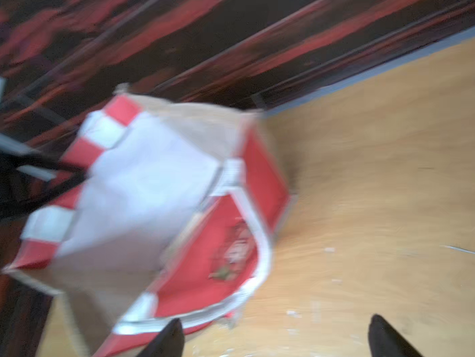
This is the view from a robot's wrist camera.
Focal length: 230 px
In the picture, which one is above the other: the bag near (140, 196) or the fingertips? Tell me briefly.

In the picture, the bag near (140, 196) is above the fingertips.

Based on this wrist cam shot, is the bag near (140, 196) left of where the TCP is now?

yes

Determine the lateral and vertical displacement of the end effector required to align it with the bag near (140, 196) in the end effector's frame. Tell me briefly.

It's 188 mm left and 52 mm down.

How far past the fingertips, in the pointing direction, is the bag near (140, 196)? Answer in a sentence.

Moving straight along its axis, the tool tip reaches the level of the bag near (140, 196) after 232 mm.

